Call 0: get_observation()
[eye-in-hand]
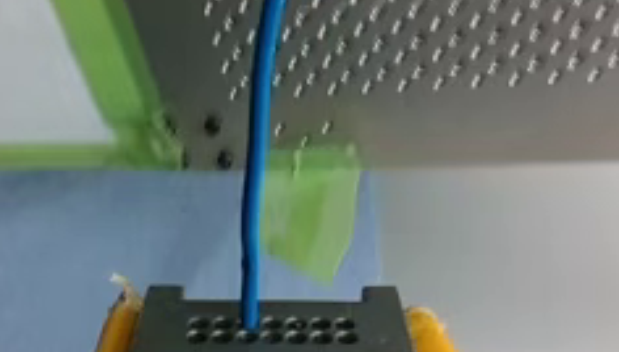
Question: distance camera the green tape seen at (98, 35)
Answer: About 0.440 m.

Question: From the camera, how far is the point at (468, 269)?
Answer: About 0.709 m.

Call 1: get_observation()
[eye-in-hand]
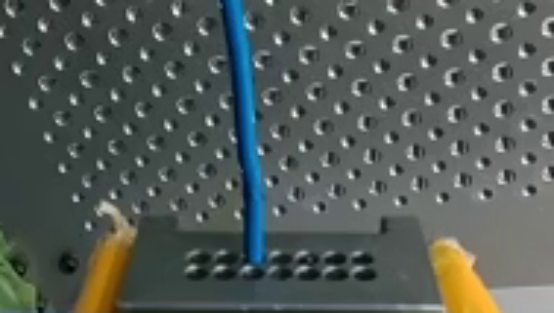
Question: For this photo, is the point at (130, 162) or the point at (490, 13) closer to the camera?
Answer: The point at (490, 13).

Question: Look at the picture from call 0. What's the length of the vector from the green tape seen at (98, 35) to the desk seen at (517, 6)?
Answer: About 0.225 m.

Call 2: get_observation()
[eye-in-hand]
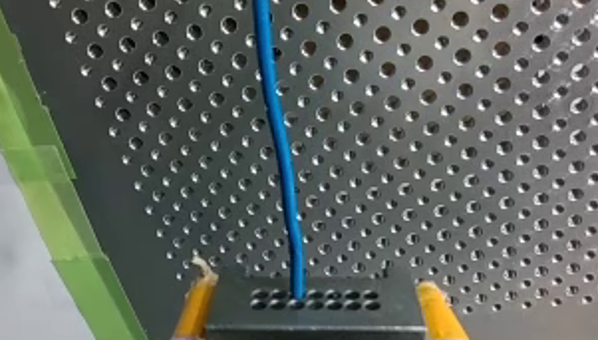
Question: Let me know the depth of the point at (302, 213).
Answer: About 0.384 m.

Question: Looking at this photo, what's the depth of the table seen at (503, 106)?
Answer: About 0.323 m.

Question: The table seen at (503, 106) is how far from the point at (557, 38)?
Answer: About 0.042 m.

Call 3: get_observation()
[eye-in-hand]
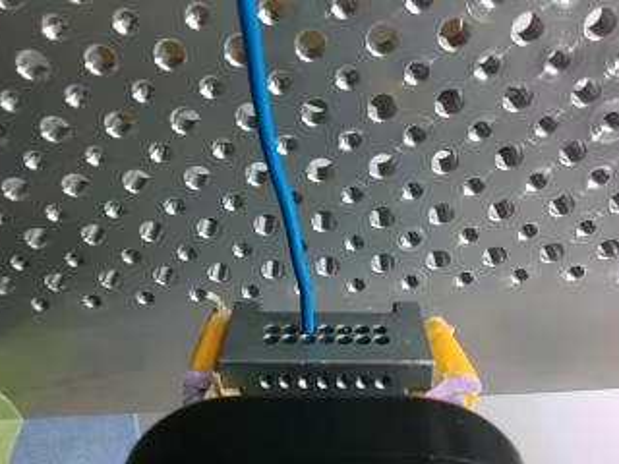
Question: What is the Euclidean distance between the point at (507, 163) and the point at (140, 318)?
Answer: About 0.147 m.

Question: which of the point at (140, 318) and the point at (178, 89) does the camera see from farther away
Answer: The point at (140, 318).

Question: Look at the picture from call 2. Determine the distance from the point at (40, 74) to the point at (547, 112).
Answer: About 0.282 m.

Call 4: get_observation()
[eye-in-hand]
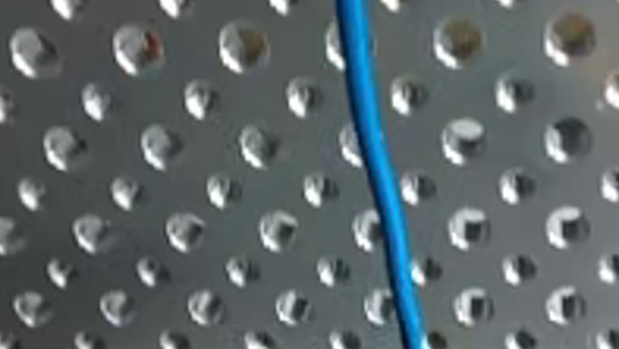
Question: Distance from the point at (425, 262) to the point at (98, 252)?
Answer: About 0.071 m.

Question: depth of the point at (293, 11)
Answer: About 0.176 m.

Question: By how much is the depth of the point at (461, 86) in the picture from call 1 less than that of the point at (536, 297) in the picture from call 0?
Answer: 0.360 m.

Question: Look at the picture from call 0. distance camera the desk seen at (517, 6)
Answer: About 0.412 m.

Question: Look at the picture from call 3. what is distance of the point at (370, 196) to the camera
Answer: About 0.194 m.

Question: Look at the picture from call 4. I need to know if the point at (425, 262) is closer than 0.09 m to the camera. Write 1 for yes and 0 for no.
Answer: 0

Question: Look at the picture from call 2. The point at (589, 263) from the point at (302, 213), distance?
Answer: About 0.182 m.

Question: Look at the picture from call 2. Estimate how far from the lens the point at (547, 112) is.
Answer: About 0.324 m.

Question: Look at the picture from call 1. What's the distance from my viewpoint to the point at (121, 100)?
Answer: About 0.397 m.

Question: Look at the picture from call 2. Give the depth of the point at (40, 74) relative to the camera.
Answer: About 0.348 m.

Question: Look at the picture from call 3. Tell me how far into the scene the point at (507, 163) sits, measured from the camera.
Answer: About 0.189 m.

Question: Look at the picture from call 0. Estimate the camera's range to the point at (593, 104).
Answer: About 0.448 m.

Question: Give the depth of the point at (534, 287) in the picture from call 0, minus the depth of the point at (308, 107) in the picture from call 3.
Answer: 0.544 m.

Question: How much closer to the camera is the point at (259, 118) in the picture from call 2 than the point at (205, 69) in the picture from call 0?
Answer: 0.109 m.

